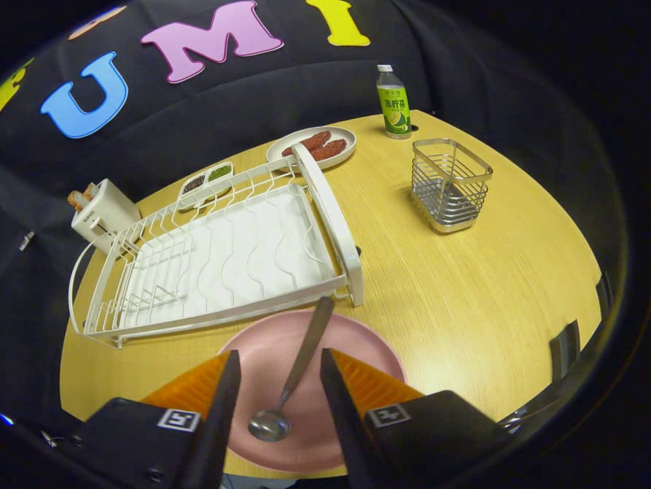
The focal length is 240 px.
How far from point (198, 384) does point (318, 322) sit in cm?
15.0

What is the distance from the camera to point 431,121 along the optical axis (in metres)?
0.53

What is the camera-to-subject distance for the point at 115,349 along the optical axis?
0.26 m

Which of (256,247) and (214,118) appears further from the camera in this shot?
(214,118)

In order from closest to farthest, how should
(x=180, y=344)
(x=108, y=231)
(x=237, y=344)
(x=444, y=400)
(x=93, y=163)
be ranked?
(x=444, y=400) → (x=237, y=344) → (x=180, y=344) → (x=108, y=231) → (x=93, y=163)

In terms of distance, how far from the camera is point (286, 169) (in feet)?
1.46

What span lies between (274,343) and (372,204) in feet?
0.88

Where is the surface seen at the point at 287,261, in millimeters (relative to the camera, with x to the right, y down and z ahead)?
(-50, 26, 312)

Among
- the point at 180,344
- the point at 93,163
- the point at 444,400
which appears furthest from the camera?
the point at 93,163

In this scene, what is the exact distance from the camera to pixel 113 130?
0.41 metres

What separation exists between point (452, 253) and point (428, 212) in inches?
2.75

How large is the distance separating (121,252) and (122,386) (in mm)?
355

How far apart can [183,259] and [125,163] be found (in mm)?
506

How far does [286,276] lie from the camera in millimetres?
296

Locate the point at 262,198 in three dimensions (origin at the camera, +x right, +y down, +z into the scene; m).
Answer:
(-0.110, -0.095, 0.411)

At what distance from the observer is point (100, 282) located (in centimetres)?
26.0

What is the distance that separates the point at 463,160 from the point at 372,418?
0.52 m

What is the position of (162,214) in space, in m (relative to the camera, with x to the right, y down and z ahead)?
(-0.289, -0.069, 0.354)

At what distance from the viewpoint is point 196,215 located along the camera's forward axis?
1.437ft

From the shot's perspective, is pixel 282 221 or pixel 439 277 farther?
pixel 282 221

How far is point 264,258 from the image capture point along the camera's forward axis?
1.062 feet

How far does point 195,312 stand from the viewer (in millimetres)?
283

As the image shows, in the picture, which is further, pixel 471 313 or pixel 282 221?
pixel 282 221
